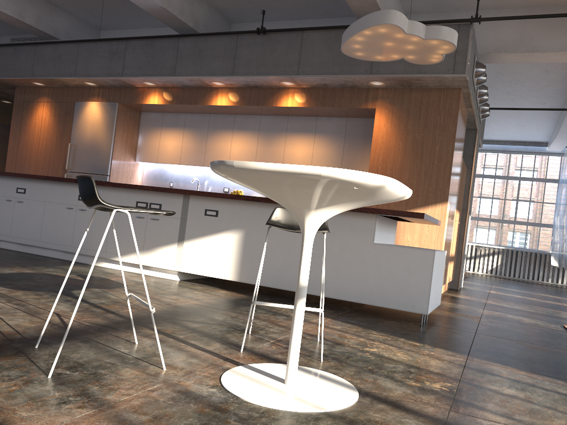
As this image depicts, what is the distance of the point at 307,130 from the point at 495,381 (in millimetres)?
5470

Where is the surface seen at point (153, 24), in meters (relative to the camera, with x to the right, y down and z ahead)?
(-2.68, -3.51, 8.67)

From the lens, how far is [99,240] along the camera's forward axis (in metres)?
5.56

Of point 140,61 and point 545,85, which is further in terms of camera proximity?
point 545,85

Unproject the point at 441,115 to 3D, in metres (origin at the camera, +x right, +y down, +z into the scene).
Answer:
(1.75, -1.38, 6.27)

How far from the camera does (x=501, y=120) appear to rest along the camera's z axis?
12249mm

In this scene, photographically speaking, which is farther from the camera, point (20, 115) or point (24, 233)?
point (20, 115)

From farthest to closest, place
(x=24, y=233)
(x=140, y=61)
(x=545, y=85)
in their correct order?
(x=545, y=85) > (x=140, y=61) > (x=24, y=233)

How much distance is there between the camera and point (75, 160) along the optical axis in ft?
28.0

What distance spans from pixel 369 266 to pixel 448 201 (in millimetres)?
2299

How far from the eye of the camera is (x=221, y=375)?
224 centimetres

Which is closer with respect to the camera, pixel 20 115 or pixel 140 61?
pixel 140 61

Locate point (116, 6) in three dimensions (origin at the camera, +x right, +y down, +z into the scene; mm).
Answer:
(-3101, -3569, 8086)

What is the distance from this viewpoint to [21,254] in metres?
5.79

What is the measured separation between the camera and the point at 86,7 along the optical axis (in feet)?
27.1

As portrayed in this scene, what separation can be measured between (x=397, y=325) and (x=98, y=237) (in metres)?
3.52

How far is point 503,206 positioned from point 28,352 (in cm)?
1430

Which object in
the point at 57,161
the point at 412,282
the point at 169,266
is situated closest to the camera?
the point at 412,282

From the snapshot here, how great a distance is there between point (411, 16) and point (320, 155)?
2.36 m

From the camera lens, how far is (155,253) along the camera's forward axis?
525cm

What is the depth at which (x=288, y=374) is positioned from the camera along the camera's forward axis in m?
2.20

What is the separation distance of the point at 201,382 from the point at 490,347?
240cm

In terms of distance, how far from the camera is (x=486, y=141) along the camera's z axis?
47.8ft
